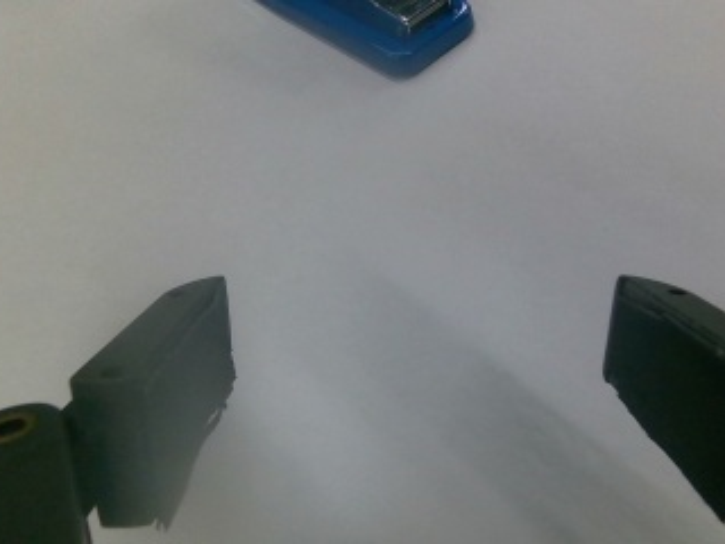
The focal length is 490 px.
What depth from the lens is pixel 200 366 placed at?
82 millimetres

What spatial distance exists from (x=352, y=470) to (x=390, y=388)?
25 mm

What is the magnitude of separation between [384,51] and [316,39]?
0.04 metres

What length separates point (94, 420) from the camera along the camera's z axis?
0.207 ft

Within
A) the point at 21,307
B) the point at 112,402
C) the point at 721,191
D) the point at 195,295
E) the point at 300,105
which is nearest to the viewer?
the point at 112,402

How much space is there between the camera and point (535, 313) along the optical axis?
149 millimetres

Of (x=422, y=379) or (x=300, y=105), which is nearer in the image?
(x=422, y=379)

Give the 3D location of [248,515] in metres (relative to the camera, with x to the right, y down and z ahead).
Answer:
(-0.031, 0.067, 0.135)

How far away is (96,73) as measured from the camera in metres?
0.24

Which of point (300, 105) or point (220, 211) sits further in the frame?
point (300, 105)

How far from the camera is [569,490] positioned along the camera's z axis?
0.12 metres

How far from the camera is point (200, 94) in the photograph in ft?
0.73

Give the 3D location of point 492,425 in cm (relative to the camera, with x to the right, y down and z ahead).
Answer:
(3.6, 4.2, 13.6)

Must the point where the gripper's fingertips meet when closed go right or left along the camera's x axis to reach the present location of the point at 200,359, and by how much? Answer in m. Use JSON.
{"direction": "left", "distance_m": 0.038}

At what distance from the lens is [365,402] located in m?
0.14

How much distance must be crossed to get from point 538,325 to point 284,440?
0.08 m

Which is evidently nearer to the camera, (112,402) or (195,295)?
(112,402)

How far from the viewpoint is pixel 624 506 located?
0.399 feet

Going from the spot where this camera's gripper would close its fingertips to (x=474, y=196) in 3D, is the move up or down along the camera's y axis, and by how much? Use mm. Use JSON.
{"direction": "up", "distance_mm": 33}

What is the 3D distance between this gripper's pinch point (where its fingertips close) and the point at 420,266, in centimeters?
5.2

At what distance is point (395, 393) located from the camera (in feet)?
0.47

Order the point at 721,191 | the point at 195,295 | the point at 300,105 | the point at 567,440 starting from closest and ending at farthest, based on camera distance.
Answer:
the point at 195,295 < the point at 567,440 < the point at 721,191 < the point at 300,105

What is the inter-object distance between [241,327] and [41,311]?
0.08 meters

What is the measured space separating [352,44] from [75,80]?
138 mm

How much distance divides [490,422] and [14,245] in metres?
0.19

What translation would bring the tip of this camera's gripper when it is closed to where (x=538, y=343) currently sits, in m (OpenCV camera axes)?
(0.041, 0.015, 0.032)

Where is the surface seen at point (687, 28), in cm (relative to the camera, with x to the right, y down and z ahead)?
(13.1, -9.8, 19.4)
